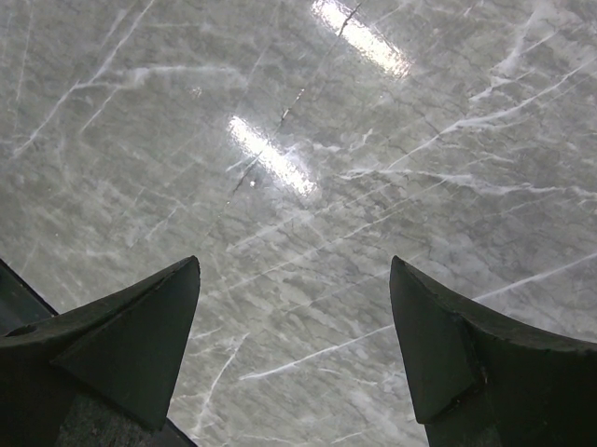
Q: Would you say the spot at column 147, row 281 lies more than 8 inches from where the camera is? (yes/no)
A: no
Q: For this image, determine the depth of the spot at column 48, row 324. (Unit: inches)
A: around 3.3 inches
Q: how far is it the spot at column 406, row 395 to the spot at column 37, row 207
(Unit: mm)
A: around 370 millimetres
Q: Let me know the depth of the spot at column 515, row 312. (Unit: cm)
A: around 23.4 centimetres
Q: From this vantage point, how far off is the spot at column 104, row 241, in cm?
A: around 33.1 centimetres
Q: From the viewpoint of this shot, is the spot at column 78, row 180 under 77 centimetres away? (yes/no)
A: yes
